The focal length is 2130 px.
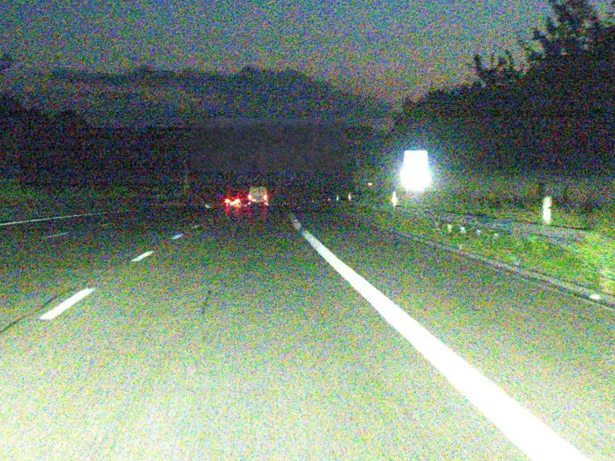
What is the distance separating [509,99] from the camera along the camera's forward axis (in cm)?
7215

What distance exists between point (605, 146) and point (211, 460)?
3992 cm

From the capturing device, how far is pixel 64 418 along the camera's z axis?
533 inches

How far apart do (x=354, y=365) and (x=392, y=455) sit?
18.2 feet

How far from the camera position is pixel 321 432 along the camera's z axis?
12885mm

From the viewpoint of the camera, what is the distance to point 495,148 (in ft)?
252

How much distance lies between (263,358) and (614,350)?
355 cm

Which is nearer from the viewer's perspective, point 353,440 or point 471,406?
point 353,440

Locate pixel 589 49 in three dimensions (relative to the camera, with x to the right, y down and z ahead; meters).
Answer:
(7.56, -4.83, 57.24)

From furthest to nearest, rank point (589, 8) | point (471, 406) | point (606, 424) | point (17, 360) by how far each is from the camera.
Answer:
point (589, 8) > point (17, 360) > point (471, 406) > point (606, 424)

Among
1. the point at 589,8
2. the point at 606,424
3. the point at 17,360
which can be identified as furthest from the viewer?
the point at 589,8

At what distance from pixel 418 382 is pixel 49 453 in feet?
16.4

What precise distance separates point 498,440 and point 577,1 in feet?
160

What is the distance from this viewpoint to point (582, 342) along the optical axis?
20.6 metres

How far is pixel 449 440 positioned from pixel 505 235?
35540 mm

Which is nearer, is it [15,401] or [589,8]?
[15,401]

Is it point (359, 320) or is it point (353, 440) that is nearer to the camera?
point (353, 440)

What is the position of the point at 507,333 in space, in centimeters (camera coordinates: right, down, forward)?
(203, 104, 2171)

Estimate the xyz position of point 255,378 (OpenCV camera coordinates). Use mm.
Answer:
(-400, 1134, 16514)

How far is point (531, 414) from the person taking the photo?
1413 cm

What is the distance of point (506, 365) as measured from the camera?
17774 millimetres

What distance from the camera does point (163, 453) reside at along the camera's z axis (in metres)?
11.8

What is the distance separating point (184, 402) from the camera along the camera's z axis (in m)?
14.5
